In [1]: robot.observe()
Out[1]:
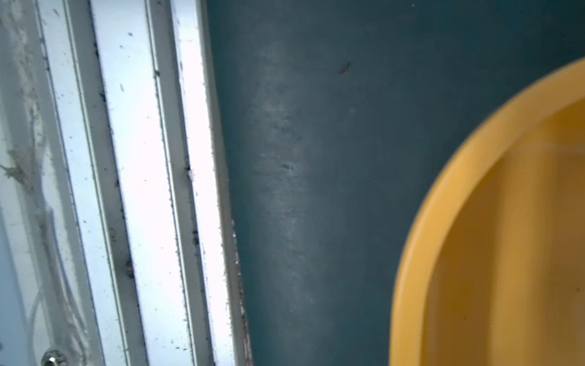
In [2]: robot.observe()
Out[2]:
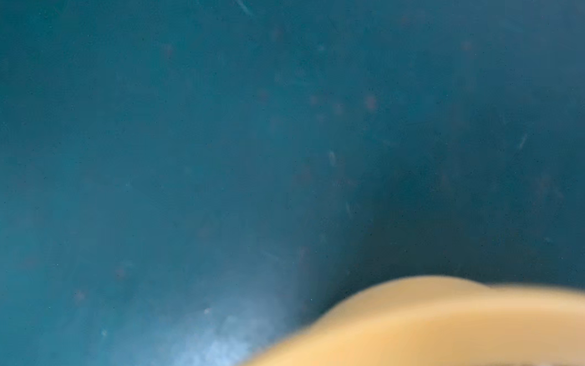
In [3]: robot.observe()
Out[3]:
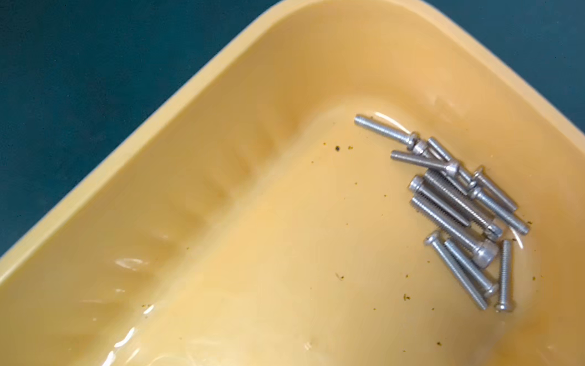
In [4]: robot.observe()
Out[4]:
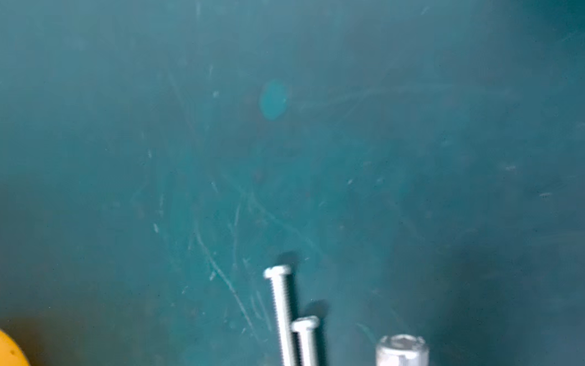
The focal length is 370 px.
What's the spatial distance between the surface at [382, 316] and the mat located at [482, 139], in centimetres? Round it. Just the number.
7
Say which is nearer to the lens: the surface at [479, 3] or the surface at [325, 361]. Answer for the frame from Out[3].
surface at [325, 361]
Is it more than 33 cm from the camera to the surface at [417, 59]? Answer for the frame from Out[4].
no
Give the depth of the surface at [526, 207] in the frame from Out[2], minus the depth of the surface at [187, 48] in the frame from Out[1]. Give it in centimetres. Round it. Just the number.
-7
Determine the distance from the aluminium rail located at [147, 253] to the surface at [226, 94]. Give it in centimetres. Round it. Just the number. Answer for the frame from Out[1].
7
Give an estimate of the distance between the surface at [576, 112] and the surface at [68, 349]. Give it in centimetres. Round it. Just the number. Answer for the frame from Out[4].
21
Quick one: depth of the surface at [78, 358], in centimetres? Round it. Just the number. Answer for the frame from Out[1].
18
